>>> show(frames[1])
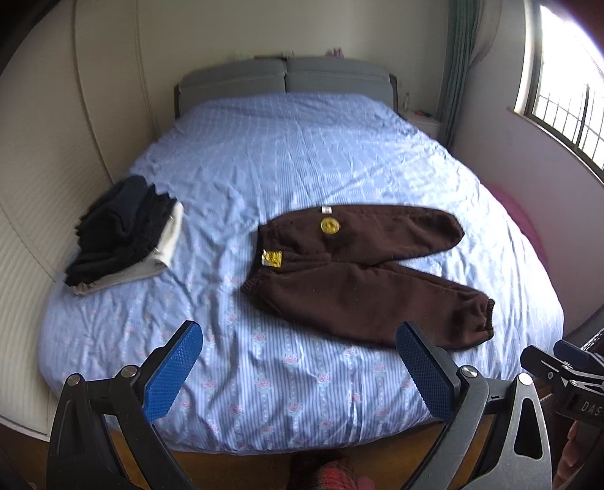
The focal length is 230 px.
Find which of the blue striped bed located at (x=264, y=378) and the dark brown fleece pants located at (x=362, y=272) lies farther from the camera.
dark brown fleece pants
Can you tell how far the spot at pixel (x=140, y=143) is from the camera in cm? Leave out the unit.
168.4
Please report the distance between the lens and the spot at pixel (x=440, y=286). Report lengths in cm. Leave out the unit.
43.3
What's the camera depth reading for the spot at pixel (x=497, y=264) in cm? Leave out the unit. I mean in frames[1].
48.3
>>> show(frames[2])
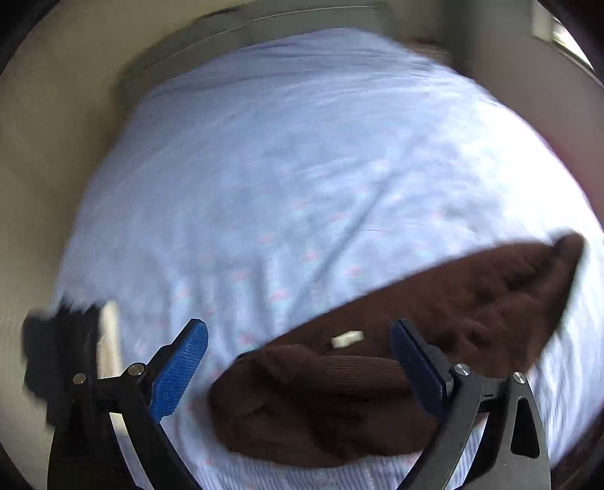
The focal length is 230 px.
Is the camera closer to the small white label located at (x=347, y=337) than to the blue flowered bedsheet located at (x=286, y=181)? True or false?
true
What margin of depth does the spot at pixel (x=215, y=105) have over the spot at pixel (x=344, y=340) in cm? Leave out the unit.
38.1
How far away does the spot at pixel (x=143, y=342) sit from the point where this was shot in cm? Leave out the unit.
26.8
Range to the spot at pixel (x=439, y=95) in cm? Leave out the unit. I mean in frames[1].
174.6
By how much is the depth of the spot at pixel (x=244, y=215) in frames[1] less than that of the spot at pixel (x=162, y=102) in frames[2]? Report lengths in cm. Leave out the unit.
17.9
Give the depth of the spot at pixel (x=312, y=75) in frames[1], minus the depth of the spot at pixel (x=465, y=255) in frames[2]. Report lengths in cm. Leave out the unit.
124.0
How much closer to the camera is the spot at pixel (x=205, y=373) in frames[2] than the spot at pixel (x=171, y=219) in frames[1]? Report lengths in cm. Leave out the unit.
31.1
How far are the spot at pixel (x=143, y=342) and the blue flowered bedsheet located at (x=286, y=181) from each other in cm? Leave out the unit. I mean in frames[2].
34.5
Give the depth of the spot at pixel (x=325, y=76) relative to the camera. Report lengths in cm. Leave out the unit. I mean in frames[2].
61.8
